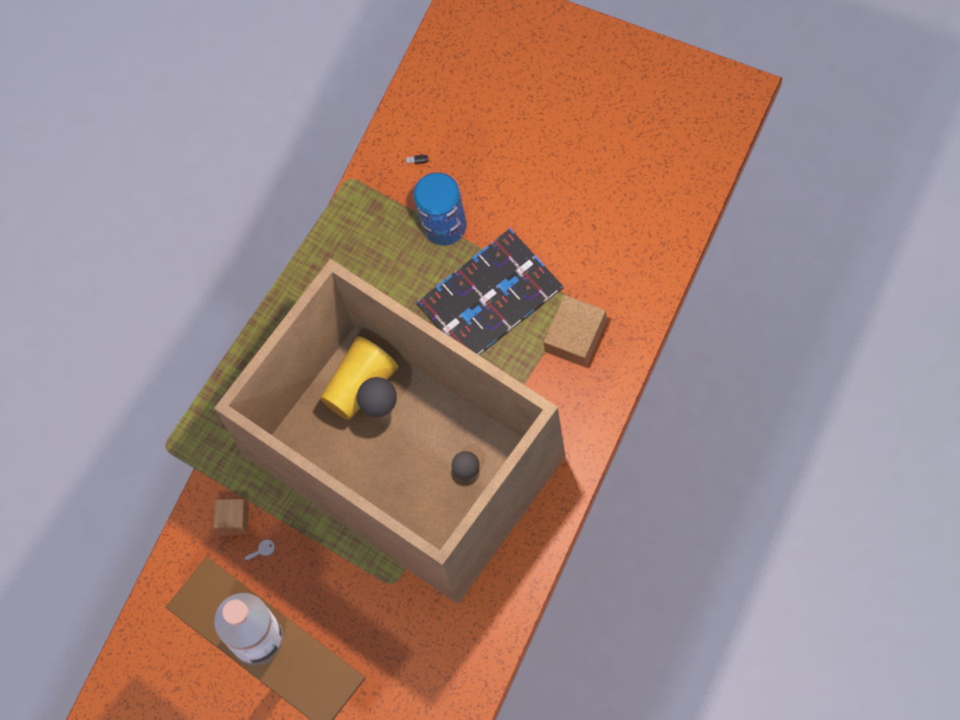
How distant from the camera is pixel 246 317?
13.706ft

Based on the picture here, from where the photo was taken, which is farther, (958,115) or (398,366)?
(958,115)

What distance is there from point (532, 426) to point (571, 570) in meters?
1.110

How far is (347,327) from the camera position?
316.9cm

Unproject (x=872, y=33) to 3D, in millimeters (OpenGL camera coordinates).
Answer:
(763, 636, -4269)

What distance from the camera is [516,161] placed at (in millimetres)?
3266

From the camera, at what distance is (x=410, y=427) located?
10.283 feet

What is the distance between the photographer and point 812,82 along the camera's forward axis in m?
4.244

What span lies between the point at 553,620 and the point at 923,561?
2.192 ft

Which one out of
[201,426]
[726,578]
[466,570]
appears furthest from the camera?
[726,578]

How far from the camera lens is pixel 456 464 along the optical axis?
3.073 meters

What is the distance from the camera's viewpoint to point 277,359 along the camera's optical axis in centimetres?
299.7

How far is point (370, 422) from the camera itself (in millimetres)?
3142

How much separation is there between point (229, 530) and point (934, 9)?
1.950m

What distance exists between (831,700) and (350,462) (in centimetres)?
116.3

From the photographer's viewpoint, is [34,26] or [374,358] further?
[34,26]

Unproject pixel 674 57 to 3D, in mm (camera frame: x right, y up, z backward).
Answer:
(293, 456, -3302)
